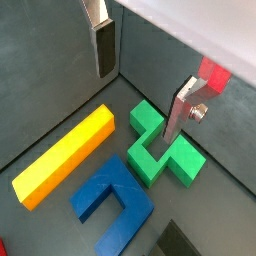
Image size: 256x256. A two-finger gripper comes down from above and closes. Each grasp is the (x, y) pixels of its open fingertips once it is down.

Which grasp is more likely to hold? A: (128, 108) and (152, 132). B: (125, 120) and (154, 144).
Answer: B

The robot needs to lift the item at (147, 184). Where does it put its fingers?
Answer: [[125, 119], [157, 141]]

